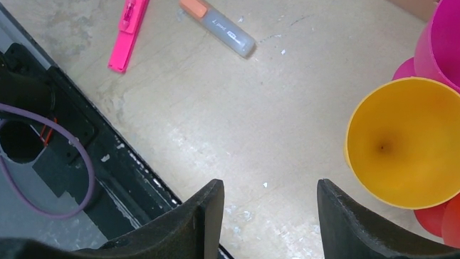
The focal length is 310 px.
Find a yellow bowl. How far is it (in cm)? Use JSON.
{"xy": [413, 140], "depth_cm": 27.1}
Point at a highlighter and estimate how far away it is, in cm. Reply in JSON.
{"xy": [197, 8], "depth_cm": 38.8}
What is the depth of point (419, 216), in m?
0.35
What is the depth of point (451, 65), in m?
0.28
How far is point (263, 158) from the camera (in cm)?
38.6
